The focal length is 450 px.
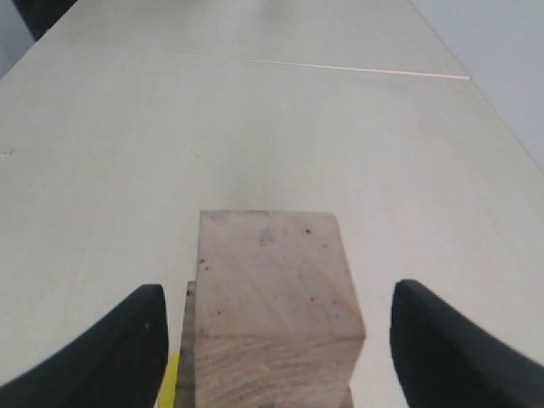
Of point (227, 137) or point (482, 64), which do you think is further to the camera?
point (482, 64)

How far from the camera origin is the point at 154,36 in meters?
0.77

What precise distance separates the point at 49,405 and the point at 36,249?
0.38 metres

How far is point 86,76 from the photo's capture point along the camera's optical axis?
0.65m

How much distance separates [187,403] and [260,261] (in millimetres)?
47

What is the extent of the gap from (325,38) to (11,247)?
0.63 metres

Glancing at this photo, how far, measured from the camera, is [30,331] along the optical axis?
1.140 ft

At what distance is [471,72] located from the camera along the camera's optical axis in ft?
2.42

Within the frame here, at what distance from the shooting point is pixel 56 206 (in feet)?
1.47

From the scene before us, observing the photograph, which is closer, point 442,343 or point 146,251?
point 442,343

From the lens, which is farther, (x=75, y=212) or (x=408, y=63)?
(x=408, y=63)

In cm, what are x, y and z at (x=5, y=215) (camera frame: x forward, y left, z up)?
(43.4, 25.3, -1.0)

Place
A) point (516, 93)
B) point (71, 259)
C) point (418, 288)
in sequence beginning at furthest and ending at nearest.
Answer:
1. point (516, 93)
2. point (71, 259)
3. point (418, 288)

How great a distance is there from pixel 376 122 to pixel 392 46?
0.910 feet

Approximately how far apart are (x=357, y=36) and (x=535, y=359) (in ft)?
2.12

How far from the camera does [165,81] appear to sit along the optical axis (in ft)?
2.16

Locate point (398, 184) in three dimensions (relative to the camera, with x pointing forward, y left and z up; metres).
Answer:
(0.516, -0.145, 0.022)

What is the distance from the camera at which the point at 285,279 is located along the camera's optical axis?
4.69 inches

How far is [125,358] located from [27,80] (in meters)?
0.65

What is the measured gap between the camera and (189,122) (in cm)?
58.0

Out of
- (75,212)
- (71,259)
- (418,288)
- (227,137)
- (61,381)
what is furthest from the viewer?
(227,137)

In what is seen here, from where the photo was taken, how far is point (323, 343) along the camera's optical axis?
0.12 metres

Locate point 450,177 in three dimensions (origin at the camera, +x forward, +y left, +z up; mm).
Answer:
(535, -211, 32)
